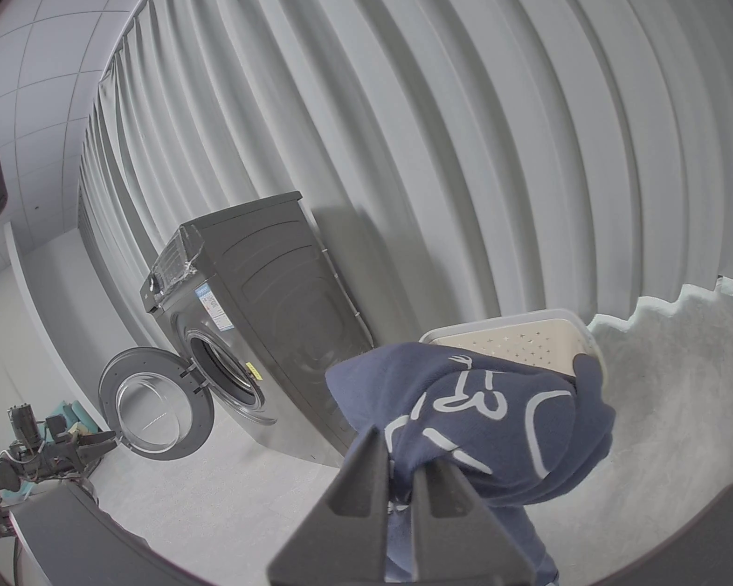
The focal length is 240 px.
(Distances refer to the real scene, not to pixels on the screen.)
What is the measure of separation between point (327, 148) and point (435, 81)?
445 mm

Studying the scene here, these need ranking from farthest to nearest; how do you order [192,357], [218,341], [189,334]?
[192,357] > [189,334] > [218,341]

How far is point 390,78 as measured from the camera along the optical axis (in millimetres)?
595

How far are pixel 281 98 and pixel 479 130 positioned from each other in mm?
719

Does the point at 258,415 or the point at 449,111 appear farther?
the point at 258,415

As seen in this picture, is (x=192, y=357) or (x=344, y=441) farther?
(x=192, y=357)

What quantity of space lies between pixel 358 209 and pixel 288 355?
58.3 cm

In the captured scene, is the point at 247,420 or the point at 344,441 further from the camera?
the point at 247,420

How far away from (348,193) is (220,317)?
63.6 cm

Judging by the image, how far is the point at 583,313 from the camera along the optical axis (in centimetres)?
69.4

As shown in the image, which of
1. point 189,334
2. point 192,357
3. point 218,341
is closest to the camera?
point 218,341

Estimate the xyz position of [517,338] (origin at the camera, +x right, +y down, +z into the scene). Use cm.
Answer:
(37.2, 11.4, 52.7)

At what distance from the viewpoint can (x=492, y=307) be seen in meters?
0.88

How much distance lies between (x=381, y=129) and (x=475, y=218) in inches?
18.14

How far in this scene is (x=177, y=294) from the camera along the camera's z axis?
0.55 meters

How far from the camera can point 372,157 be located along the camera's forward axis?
0.78m

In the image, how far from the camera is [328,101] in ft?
2.24

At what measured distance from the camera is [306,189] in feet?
2.85

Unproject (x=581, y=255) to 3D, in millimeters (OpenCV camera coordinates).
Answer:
(713, -131, 619)

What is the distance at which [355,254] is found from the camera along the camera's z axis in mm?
967

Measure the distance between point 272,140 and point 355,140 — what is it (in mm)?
407

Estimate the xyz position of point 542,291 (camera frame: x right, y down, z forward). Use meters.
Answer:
(0.647, -0.009, 0.755)

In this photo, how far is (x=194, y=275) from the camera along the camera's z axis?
0.47 meters
